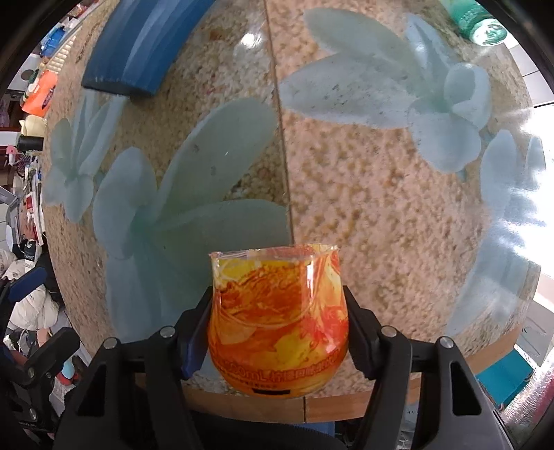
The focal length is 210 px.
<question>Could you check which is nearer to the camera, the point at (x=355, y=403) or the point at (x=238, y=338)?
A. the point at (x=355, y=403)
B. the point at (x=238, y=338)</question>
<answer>B. the point at (x=238, y=338)</answer>
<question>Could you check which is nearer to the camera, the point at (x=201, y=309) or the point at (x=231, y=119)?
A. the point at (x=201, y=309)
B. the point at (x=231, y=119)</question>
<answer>A. the point at (x=201, y=309)</answer>
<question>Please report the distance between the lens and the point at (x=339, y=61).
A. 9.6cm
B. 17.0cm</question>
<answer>A. 9.6cm</answer>
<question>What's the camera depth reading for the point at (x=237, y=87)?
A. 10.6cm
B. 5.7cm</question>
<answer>A. 10.6cm</answer>
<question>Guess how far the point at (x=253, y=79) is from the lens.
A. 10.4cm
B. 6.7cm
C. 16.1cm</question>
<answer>A. 10.4cm</answer>
